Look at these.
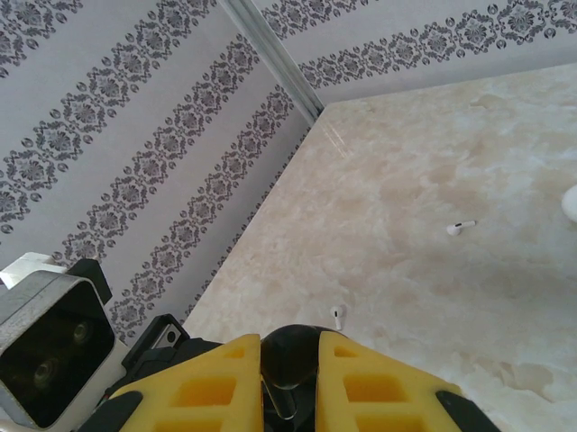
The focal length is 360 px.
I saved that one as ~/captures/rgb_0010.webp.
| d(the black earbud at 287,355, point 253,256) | 57.1 centimeters |
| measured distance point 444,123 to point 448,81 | 11.6 centimeters |
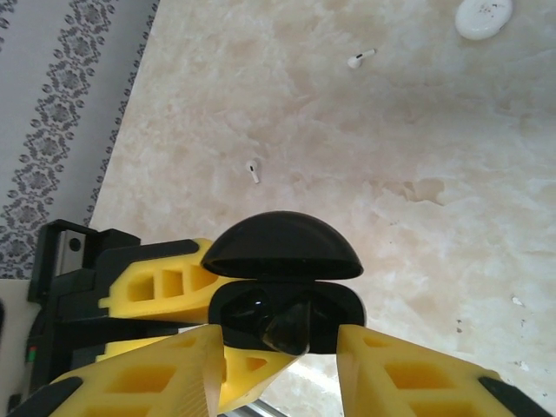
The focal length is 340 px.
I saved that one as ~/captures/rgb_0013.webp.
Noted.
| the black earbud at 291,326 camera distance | 9.7 centimeters |
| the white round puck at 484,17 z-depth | 33.4 centimeters |
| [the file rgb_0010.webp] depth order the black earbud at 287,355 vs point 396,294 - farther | point 396,294 |
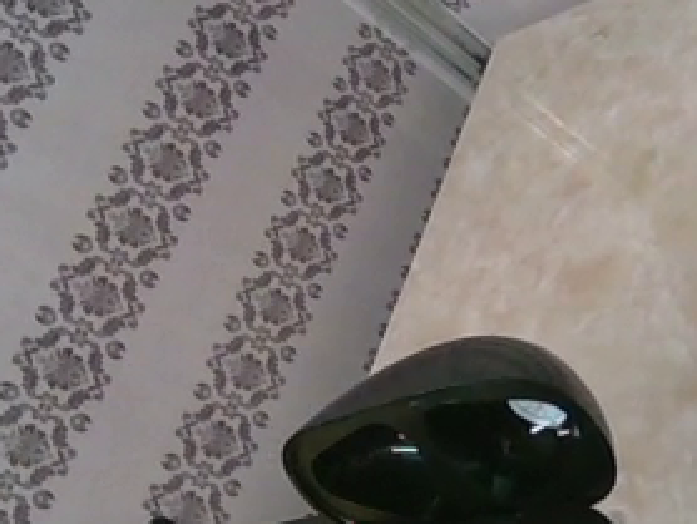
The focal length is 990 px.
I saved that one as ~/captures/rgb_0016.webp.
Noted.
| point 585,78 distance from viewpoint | 75.7 centimeters |
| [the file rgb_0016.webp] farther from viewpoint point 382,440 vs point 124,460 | point 124,460 |
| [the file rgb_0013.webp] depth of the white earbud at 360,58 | 40.2 centimeters |
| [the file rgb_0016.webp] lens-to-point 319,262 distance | 86.8 centimeters |
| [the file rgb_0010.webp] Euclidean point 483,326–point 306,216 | 33.9 centimeters |
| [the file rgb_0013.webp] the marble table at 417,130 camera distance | 36.4 centimeters |
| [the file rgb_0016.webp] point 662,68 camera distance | 68.2 centimeters |
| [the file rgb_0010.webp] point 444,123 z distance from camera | 55.5 centimeters |
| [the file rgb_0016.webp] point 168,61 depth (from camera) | 81.6 centimeters |
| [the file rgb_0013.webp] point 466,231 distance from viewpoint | 32.8 centimeters |
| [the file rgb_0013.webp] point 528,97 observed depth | 32.1 centimeters |
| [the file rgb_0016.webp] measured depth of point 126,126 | 79.1 centimeters |
